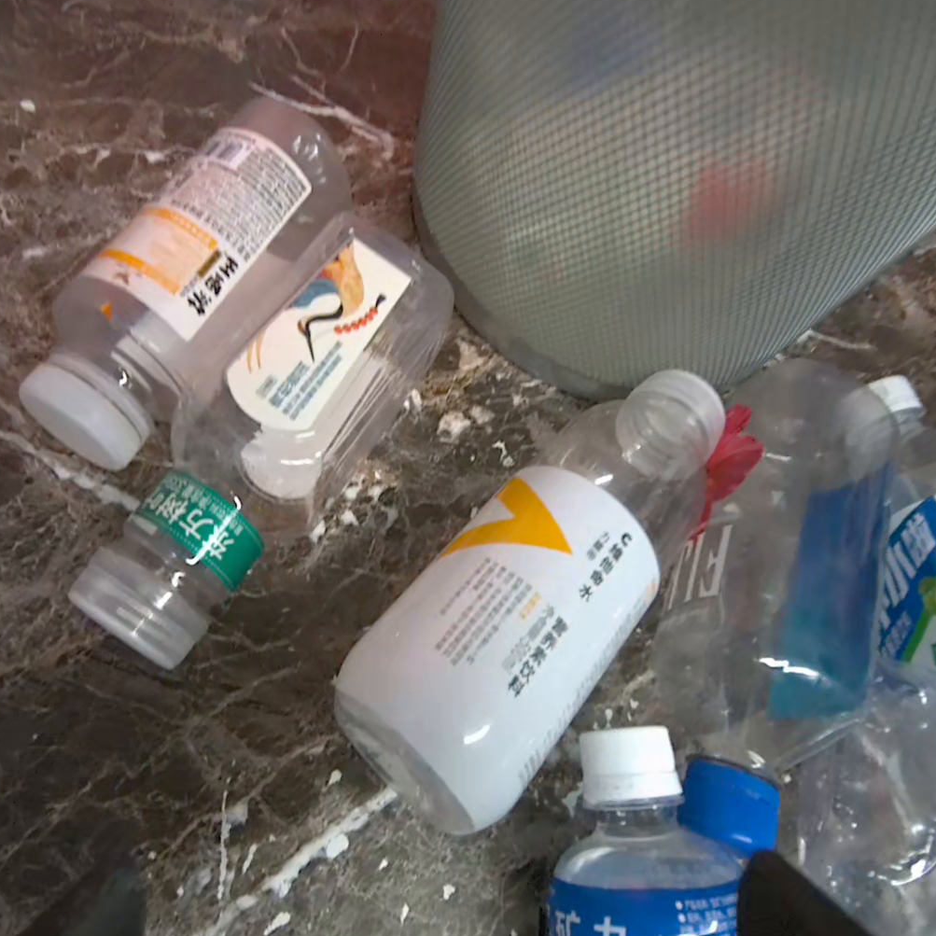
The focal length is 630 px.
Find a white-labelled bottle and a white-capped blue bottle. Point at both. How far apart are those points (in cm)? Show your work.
White-labelled bottle: at (481, 660), depth ≈ 17.9 cm
White-capped blue bottle: at (642, 909), depth ≈ 17.5 cm
Gap in the image plane ≈ 7.8 cm
Depth gap = 17.9 - 17.5 = 0.4 cm
Straight-line distance = √(gap in the image plane² + depth gap²) = √(7.8² + 0.4²) = 7.8 cm
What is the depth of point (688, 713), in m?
0.258
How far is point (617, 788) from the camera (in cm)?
20.1
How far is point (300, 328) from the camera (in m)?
0.215
